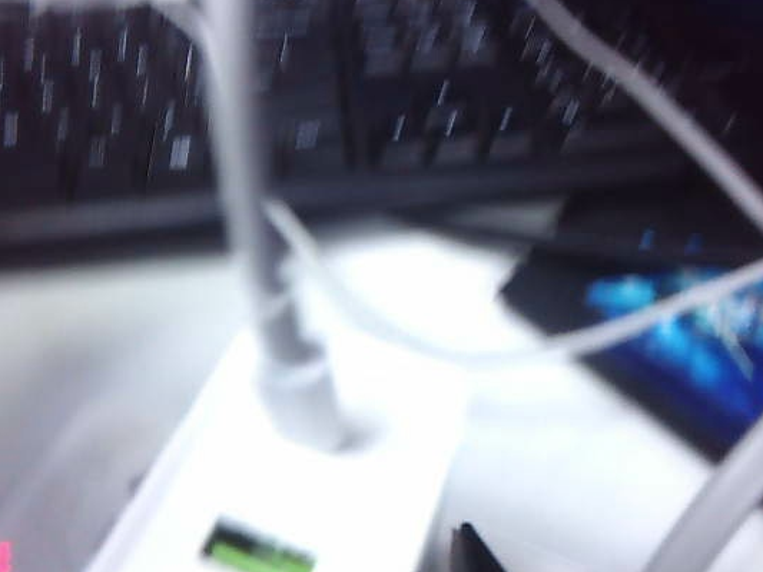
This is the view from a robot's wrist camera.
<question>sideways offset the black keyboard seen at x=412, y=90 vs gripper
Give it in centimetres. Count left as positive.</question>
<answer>-2.0</answer>
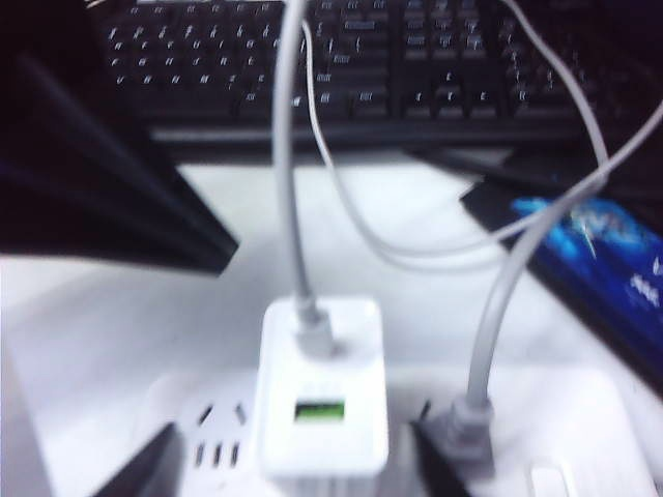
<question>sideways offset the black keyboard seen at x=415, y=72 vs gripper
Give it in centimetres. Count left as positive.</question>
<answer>-5.4</answer>
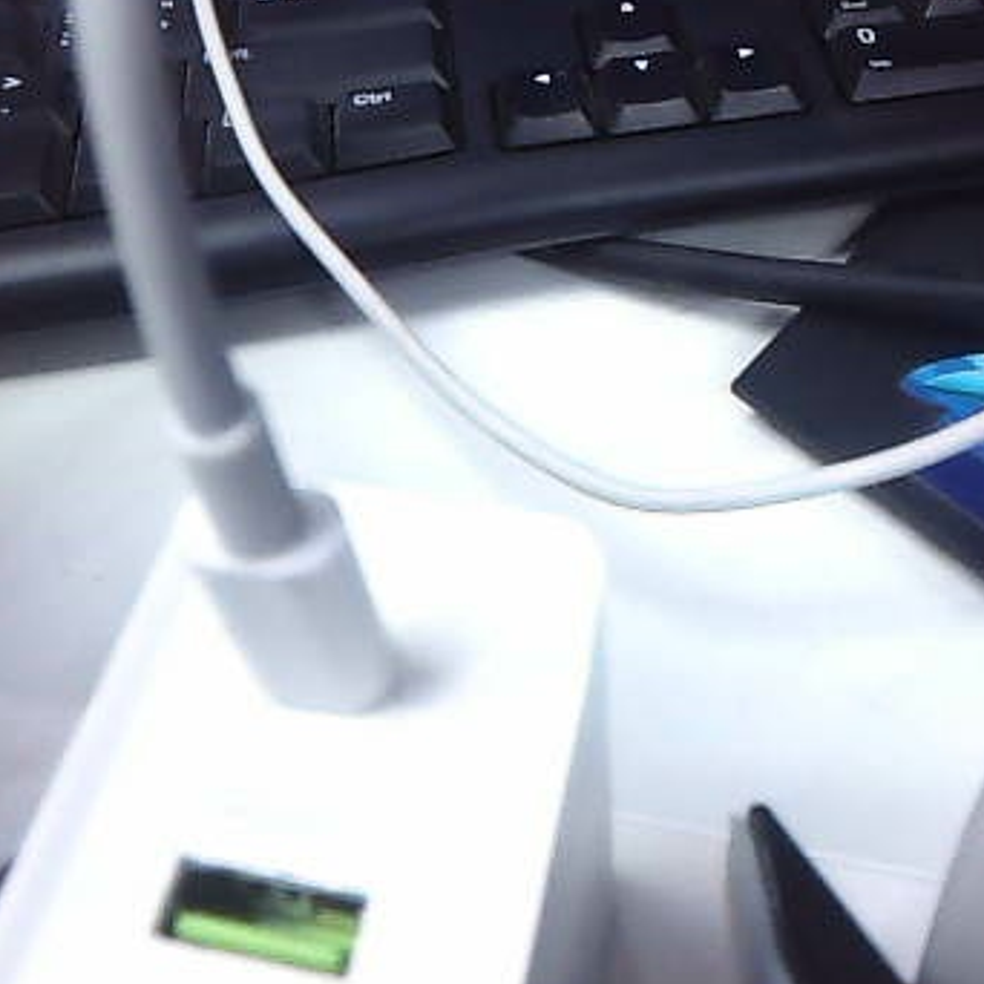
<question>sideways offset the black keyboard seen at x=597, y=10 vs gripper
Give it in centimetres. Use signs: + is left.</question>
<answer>-1.6</answer>
